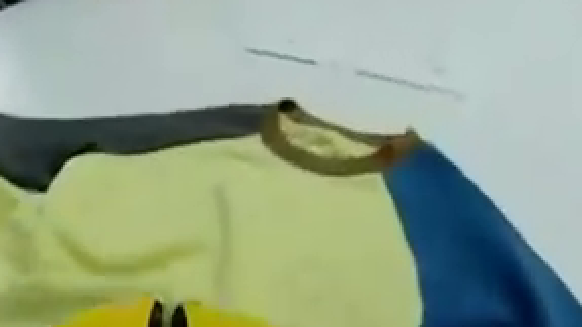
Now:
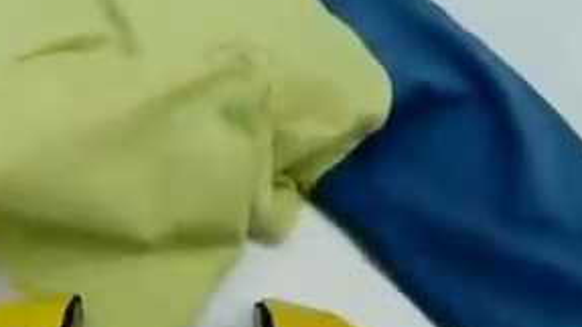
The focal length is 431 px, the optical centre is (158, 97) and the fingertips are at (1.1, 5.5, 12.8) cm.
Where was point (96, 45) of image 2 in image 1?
[197, 253]
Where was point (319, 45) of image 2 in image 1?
[382, 275]
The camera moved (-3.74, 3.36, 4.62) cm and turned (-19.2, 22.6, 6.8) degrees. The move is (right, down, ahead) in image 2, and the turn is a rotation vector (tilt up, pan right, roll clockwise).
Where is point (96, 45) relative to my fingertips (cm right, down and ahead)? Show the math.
Same point in image 1: (197, 253)
Lens distortion: too large to triangulate
Depth by eye ≈ 20.7 cm
Right of the camera = (x − centre x) × depth ÷ focal length = (96 − 158) × 20.7 ÷ 431 = -3.0 cm
Down from the camera = (y − centre y) × depth ÷ focal length = (45 − 97) × 20.7 ÷ 431 = -2.5 cm
From the fingertips = (right, down, depth) − fingertips = (-3.0, -2.5, 20.7) − (1.1, 5.5, 12.8) = (-4.1, -8.0, 7.9) cm
Between the fingers? no
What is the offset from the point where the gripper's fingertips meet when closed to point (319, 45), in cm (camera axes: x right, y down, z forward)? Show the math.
Same point in image 1: (382, 275)
Lens distortion: too large to triangulate
Depth by eye ≈ 18.4 cm
Right of the camera ≈ 7.2 cm
Down from the camera ≈ -2.3 cm
From the fingertips = (right, down, depth) − fingertips = (7.2, -2.3, 18.4) − (1.1, 5.5, 12.8) = (6.1, -7.8, 5.6) cm
Between the fingers? no
